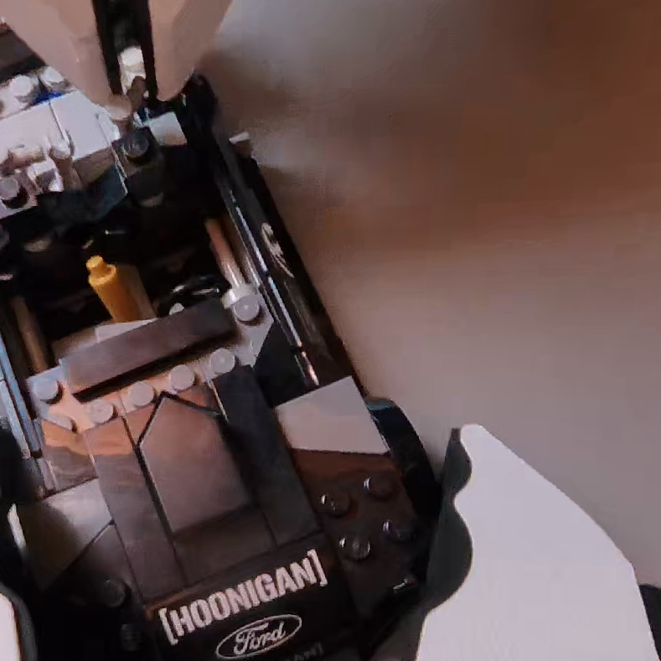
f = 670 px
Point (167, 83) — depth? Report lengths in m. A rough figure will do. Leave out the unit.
0.13
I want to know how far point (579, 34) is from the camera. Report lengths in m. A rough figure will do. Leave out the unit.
0.19
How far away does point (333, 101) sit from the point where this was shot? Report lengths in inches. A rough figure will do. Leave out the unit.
7
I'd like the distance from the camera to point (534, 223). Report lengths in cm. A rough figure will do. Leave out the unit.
17
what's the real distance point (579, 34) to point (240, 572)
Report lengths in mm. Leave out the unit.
156
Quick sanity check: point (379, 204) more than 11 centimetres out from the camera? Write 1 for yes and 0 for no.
1
